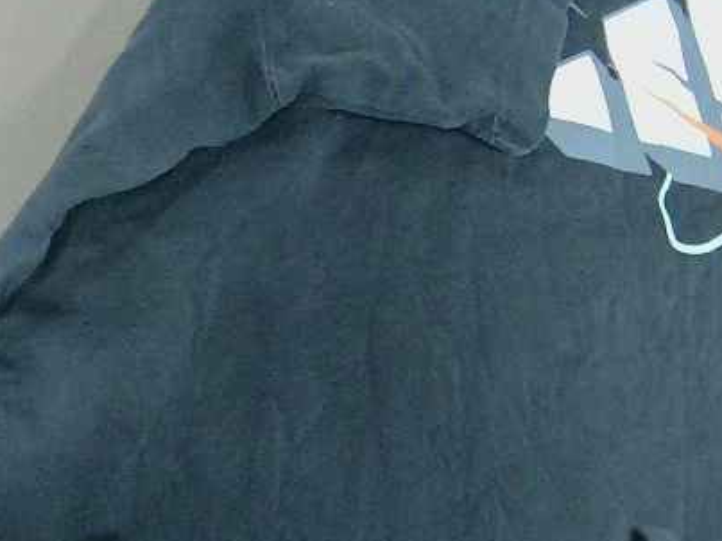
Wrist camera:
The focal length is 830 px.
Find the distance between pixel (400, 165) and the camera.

Looks like 31.0 centimetres.

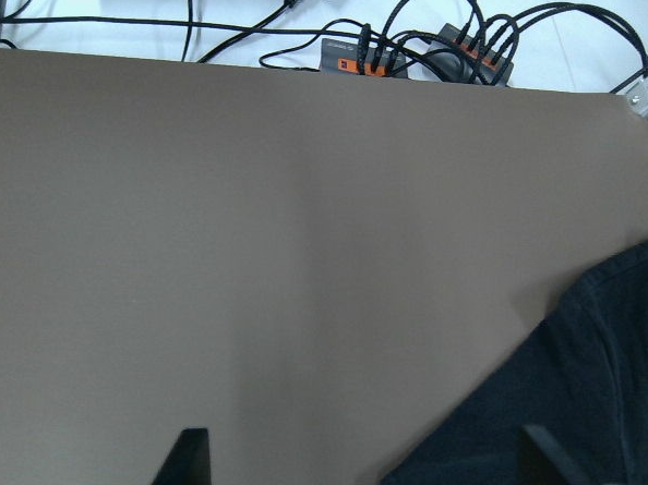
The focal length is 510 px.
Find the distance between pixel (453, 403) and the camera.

Looks like 34.8 centimetres.

